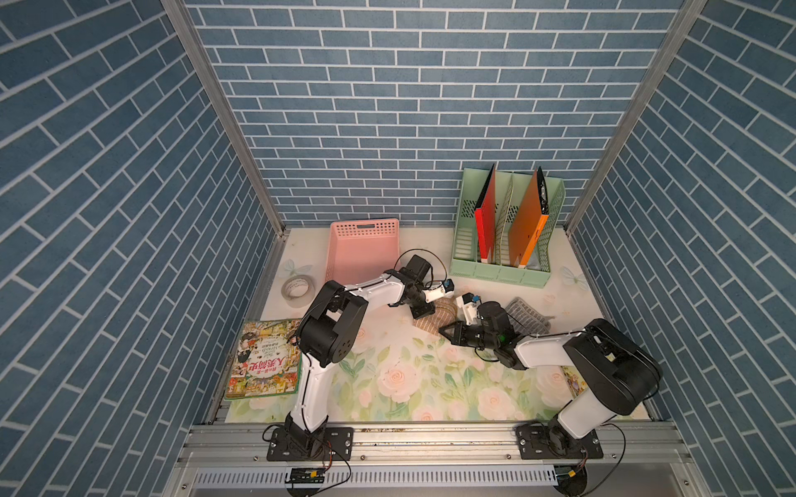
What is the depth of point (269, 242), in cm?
120.9
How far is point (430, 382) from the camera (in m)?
0.850
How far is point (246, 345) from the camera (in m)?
0.904
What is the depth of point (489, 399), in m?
0.823
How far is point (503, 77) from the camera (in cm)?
83.6
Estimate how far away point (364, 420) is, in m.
0.790
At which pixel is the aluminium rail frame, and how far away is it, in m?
(387, 459), 0.738 m
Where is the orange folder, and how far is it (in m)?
(527, 226), 0.865 m
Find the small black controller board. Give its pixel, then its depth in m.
(297, 474), 0.726 m
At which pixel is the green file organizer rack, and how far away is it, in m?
(510, 188), 1.051 m
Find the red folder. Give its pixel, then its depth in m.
(485, 209), 0.888 m
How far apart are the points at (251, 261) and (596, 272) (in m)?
1.236
